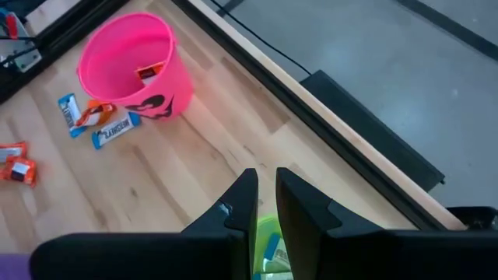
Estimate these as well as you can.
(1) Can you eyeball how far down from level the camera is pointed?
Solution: about 69 deg
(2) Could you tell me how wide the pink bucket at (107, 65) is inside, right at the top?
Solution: about 13.6 cm
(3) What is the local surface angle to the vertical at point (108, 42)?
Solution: about 9 deg
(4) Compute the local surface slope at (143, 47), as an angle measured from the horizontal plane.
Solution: about 70 deg
